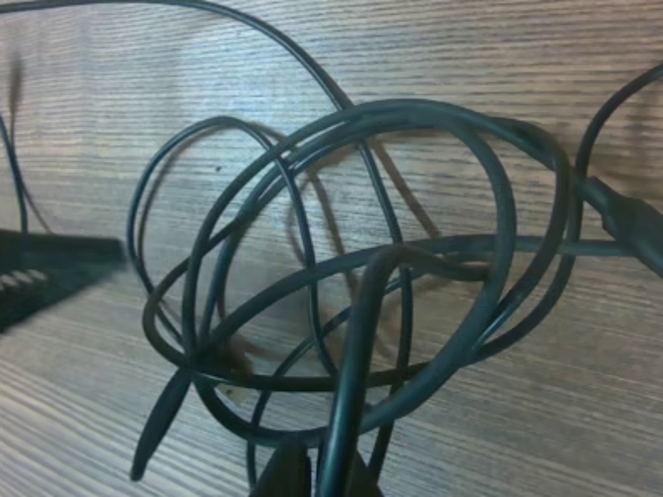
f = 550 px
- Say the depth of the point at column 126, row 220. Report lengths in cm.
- approx. 26.8 centimetres
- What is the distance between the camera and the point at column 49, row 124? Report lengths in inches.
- approx. 11.5 inches
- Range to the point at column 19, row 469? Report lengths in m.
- approx. 0.326 metres
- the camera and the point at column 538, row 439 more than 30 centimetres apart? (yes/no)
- no
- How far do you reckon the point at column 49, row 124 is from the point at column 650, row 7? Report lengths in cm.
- approx. 28.0 centimetres
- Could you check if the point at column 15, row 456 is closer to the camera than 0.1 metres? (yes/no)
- no
